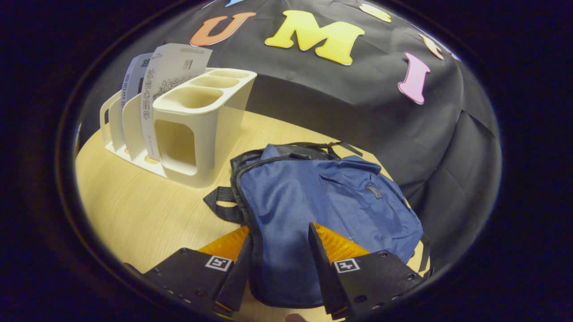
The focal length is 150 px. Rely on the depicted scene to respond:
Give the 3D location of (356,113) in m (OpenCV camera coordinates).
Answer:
(0.300, -0.285, 0.505)

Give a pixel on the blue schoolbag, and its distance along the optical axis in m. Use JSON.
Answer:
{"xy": [313, 192], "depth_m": 0.229}

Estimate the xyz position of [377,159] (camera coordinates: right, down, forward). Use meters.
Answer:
(0.473, -0.090, 0.631)

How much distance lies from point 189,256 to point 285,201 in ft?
0.507

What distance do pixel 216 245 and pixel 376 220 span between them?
0.250 m

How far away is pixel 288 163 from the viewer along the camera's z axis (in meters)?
0.261

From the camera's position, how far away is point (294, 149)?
1.038ft

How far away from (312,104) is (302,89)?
8.1 cm

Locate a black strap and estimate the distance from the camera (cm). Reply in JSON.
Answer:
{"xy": [220, 201], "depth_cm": 22.1}

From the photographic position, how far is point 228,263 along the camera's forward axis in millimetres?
66

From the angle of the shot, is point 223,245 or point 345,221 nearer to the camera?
point 223,245

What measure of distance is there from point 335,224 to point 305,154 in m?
0.184

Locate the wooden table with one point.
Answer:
[134, 210]

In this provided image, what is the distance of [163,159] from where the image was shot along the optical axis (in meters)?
0.188

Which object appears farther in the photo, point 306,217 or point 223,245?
point 306,217

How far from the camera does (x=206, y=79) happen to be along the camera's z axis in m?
0.202

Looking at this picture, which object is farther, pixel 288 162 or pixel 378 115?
pixel 378 115

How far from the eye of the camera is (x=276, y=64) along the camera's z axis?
42.1cm

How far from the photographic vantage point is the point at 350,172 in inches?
11.85

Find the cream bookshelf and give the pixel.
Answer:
(188, 129)

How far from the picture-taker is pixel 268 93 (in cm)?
51.4
